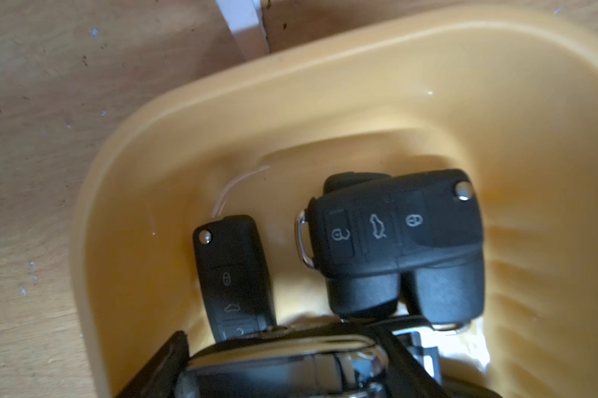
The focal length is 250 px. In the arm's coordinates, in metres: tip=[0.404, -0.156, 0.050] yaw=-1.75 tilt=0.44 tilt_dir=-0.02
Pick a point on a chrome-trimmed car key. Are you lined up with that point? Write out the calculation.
Chrome-trimmed car key: at (258, 376)
Going straight down, the gripper lands at: (276, 341)
Gap right in the picture ≈ -0.002 m
Gap up in the picture ≈ 0.008 m, ignoring height (the point only appears below the landing spot because of the viewpoint)
Picture right, in the arm's axes = (cos(yaw), sin(yaw)) = (cos(-1.75), sin(-1.75)) = (-0.178, -0.984)
Picture up, in the arm's axes = (-sin(yaw), cos(yaw)) = (0.984, -0.178)
Move = gap right × picture right + gap up × picture up = -0.002 × (-0.178, -0.984) + 0.008 × (0.984, -0.178) = (0.008, 0.001) m
New position = tip + move = (0.404, -0.156) + (0.008, 0.001) = (0.412, -0.155) m
Length of the move = √(0.008² + 0.001²) = 0.008 m
Lined up (within 0.02 m)? 0.008 < 0.02, so yes
